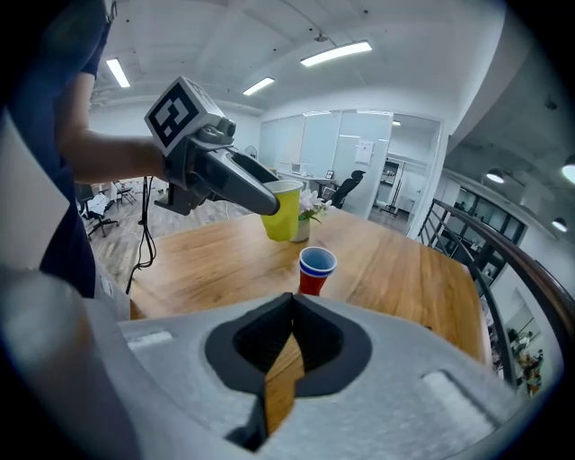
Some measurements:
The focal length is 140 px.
Find the depth of the red cup seen at 315,269.
Approx. 239 mm
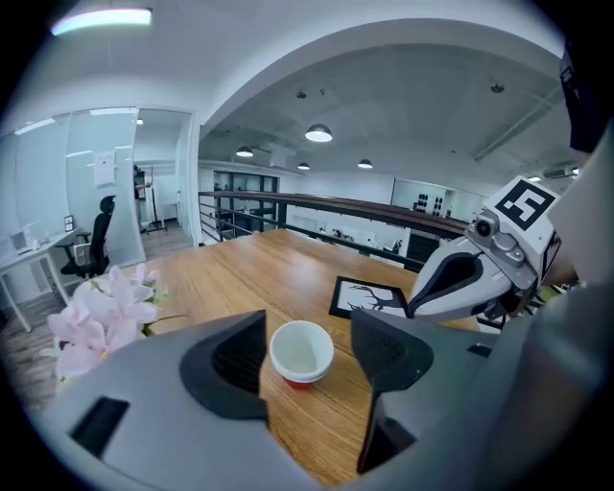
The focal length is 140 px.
Find the depth of point 201,222.
Approx. 2623 mm
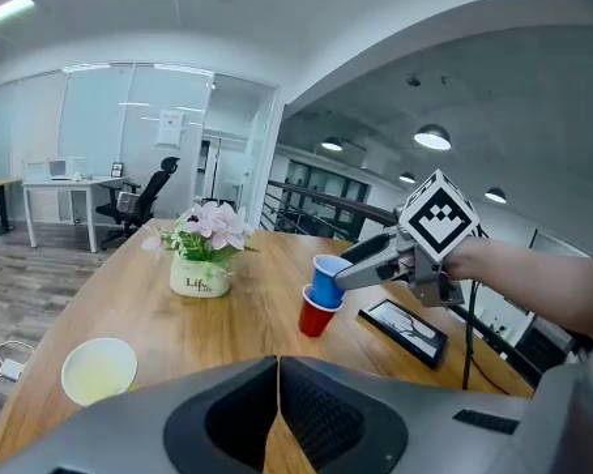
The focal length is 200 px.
Find the depth of the white pot seen at 200,277.
Approx. 334 mm
